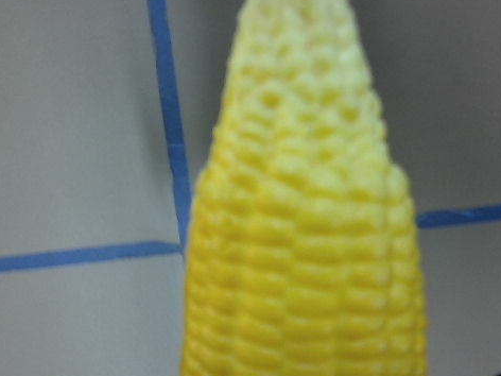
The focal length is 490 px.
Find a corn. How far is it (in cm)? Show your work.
Pixel: (304, 343)
Opposite edges: (196, 191), (408, 191)
Size in the image = 408 - 196 = 212 px
True size ≈ 4.6 cm
Distance from the camera = focal length · true size / size in the image = 490 · 4.6 / 212 = 10.6 cm
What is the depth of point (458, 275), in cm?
29.1
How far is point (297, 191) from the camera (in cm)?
10.1
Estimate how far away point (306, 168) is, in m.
0.102
